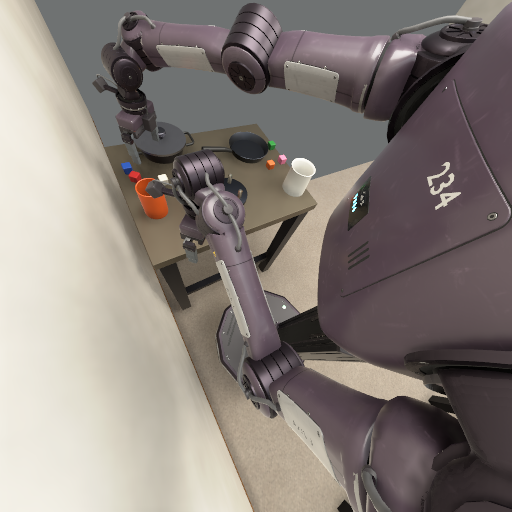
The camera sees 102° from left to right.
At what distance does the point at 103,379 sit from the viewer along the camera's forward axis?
197 mm

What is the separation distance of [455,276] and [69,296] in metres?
0.32

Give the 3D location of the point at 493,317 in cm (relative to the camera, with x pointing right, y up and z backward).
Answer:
(12.5, -3.2, -10.8)

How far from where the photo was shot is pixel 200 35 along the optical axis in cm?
37.4

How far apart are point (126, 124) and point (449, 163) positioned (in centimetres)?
67.3

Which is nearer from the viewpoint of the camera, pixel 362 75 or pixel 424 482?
pixel 424 482

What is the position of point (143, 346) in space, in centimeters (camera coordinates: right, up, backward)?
(-20.4, -16.4, -37.3)

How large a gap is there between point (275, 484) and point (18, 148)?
161.4 centimetres

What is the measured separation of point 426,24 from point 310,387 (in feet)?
1.49

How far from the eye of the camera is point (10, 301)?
0.429ft

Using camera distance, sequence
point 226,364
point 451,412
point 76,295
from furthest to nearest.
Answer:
point 451,412, point 226,364, point 76,295

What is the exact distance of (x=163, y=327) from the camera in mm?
696

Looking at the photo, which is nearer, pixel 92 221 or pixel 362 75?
pixel 362 75

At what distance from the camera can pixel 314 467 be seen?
3.756ft

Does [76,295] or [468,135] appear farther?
[76,295]

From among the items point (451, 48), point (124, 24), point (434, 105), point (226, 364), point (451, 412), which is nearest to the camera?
point (434, 105)

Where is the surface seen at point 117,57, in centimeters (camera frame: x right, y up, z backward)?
(-29.3, 42.0, -43.6)

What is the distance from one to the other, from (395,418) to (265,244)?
5.163 feet

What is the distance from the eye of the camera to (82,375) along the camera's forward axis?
0.555 ft

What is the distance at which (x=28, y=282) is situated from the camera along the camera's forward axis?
0.15 m

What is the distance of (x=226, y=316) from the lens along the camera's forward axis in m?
1.14

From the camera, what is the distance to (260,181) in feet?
2.92

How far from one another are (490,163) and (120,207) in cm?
118.2
